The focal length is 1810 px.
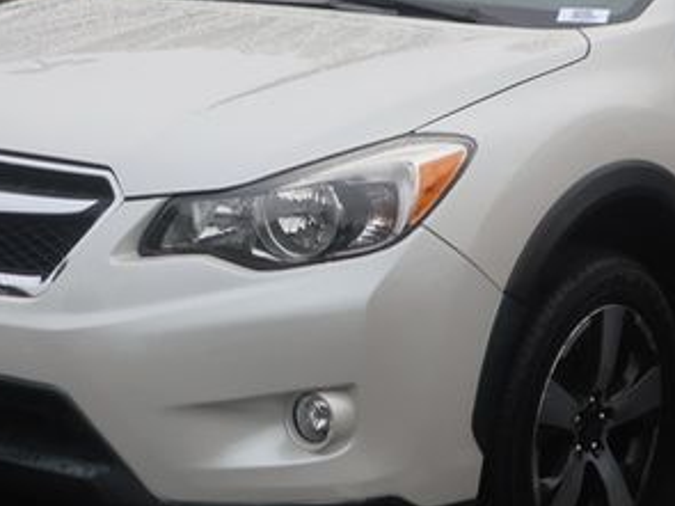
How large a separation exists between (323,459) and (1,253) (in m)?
0.71

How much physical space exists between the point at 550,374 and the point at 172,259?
831mm

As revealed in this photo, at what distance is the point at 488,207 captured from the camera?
3430mm

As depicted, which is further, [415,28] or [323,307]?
[415,28]

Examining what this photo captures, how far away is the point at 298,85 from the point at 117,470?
83 cm

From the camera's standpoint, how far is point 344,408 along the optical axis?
3.28m

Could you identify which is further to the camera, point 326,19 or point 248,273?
point 326,19

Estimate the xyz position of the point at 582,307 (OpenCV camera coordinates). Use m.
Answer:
(0.50, 0.11, 3.67)

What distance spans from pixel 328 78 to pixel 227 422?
2.45ft

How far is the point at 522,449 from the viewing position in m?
3.55

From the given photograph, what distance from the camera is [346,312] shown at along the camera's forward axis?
3238 millimetres

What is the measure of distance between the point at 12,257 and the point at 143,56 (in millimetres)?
668

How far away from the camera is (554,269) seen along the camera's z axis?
3647 mm

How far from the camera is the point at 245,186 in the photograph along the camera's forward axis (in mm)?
3293

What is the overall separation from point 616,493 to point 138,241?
125cm

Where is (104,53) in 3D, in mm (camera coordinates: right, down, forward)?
(-498, -425, 3885)

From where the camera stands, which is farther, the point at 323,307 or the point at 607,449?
the point at 607,449

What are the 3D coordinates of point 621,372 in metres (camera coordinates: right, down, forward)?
(0.61, 0.26, 3.90)

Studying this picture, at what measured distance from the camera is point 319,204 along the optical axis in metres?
3.31

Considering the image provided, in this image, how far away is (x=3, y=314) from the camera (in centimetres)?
330

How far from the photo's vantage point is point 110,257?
3268 millimetres
